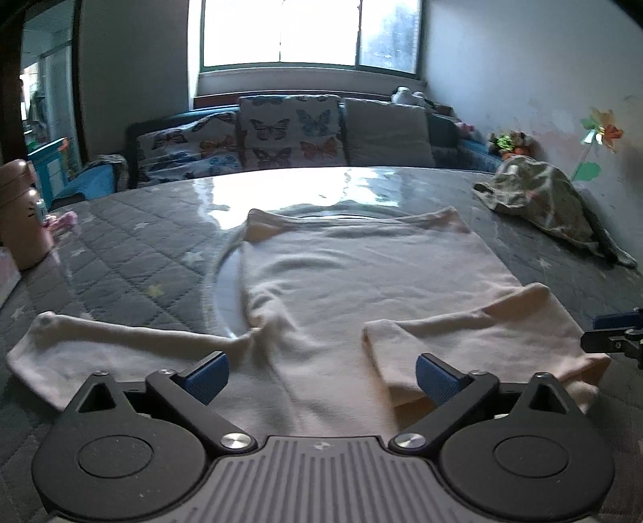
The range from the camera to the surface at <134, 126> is 1387 mm.
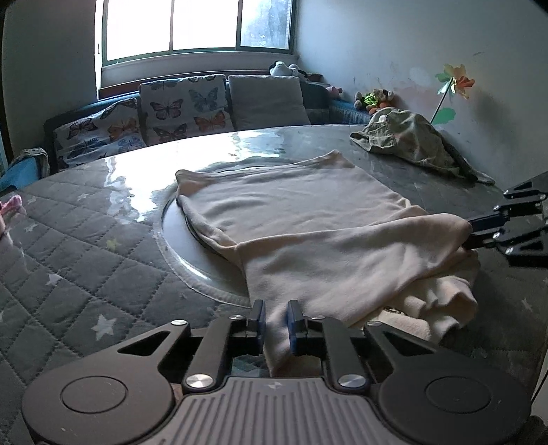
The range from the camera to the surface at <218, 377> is 59 mm.
